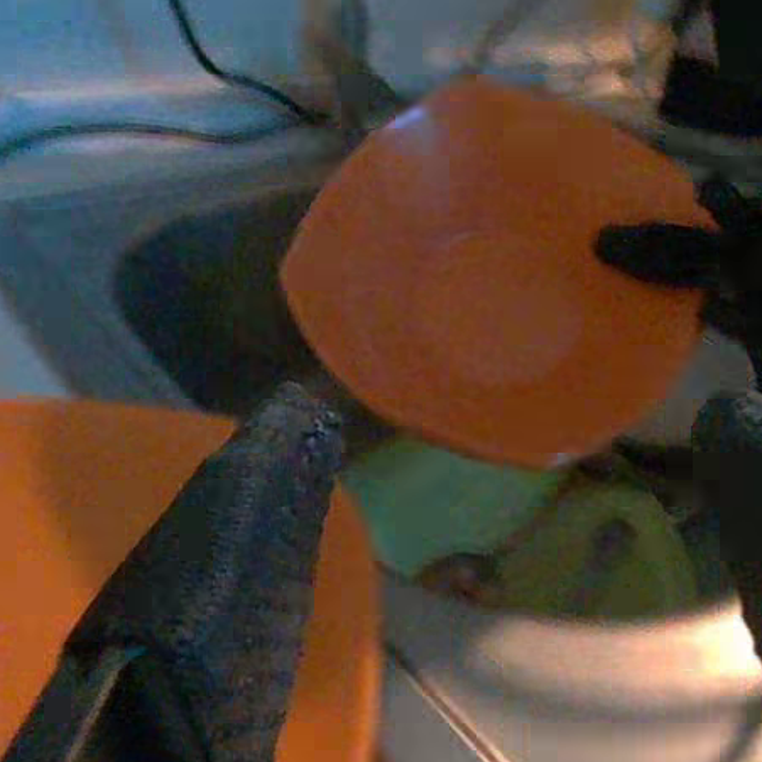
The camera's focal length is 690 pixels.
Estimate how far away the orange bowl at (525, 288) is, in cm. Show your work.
True span ≈ 17.5 cm
Endpoints: (341, 167), (671, 384)
Span in pixels = √((671 - 341)² + (384 - 167)²) = 395 px
Depth = focal length × true span / span in pixels = 690 × 17.5 / 395 = 30.6 cm
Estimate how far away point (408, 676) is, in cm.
18.1
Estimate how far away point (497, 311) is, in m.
0.316
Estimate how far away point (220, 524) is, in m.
0.068
